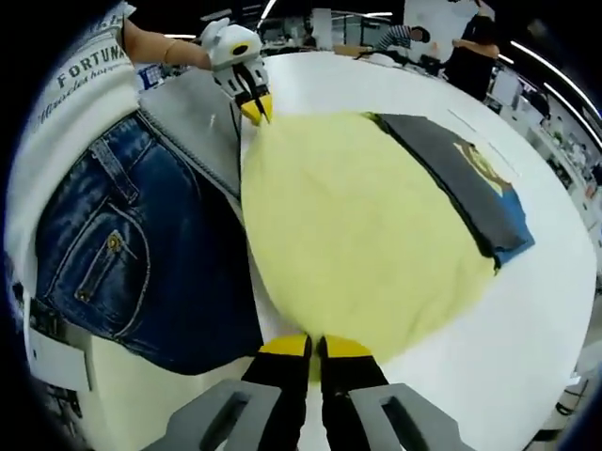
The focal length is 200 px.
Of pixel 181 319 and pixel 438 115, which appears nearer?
pixel 181 319

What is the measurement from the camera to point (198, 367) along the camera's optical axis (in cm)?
19.2

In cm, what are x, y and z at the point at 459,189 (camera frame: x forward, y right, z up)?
(20.6, 19.8, 7.2)

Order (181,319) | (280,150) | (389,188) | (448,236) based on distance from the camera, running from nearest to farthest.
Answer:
(181,319) → (448,236) → (389,188) → (280,150)

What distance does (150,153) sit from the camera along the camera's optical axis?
4.47 inches

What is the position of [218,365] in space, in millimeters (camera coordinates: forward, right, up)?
(225, -132, -175)

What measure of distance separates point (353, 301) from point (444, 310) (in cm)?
8.6

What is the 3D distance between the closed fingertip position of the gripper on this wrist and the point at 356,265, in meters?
0.059

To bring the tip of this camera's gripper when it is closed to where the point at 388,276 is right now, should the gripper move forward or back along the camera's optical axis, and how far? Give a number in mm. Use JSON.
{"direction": "forward", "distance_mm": 31}

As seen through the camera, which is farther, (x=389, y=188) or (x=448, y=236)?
(x=389, y=188)

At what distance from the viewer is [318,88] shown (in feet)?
1.372

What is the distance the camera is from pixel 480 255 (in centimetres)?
16.4

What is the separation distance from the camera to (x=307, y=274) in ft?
0.509

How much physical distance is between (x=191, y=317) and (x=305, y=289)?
0.125 metres

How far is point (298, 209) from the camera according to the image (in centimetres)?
19.5

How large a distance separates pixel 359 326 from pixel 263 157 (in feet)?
0.704

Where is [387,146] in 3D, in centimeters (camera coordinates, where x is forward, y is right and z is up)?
(25.9, 11.4, 14.6)

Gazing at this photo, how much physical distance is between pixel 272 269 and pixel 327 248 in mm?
51

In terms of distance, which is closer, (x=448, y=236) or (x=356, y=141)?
(x=448, y=236)

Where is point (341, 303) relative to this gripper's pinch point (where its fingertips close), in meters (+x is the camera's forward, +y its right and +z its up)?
(0.017, 0.012, 0.009)

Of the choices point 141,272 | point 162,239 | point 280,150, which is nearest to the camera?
point 141,272

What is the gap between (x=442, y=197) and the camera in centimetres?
20.6

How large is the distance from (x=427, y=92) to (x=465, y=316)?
75.0cm

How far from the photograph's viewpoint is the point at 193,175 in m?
0.181

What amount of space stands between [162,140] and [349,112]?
0.327 meters

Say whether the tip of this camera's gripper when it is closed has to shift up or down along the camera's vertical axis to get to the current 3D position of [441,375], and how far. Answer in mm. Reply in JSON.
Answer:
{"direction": "down", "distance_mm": 57}

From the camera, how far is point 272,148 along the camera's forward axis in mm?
243
